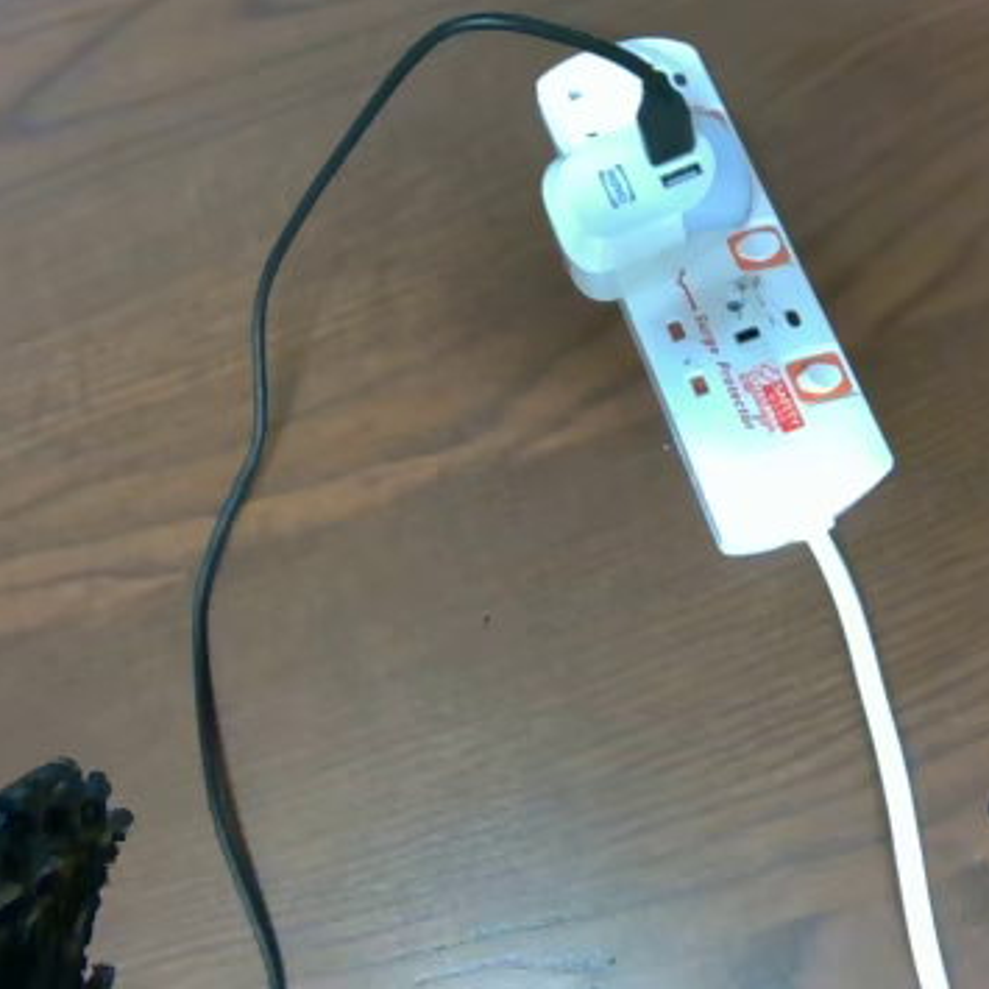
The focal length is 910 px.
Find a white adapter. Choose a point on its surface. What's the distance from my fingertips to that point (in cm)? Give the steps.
Where the fingertips would meet: pixel (516, 815), depth ≈ 9.5 cm
White adapter: pixel (672, 235), depth ≈ 30.5 cm
Ahead = object depth − fingertip depth = 30.5 − 9.5 = 21.0 cm
Right of the fingertips ≈ 5.2 cm
Down from the fingertips ≈ -11.8 cm
Straight-line distance = √(ahead² + right² + down²) = √(21.0² + 5.2² + (-11.8)²) = 24.6 cm
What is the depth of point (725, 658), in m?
0.318
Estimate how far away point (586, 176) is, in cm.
30.9
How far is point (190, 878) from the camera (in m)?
0.329
